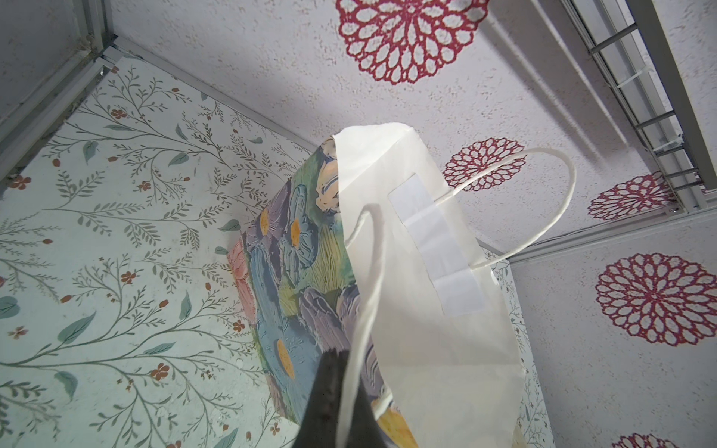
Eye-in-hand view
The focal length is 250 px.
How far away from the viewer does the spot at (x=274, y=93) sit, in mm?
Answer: Its depth is about 476 mm.
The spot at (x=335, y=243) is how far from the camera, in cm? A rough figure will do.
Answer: I'd say 15 cm.
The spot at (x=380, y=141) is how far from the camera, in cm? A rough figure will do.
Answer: Looks like 22 cm.
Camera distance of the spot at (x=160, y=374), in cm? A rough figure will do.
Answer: I'd say 28 cm.
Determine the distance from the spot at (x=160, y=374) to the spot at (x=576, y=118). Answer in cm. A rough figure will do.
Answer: My estimate is 76 cm.
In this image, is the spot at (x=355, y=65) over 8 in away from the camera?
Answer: yes
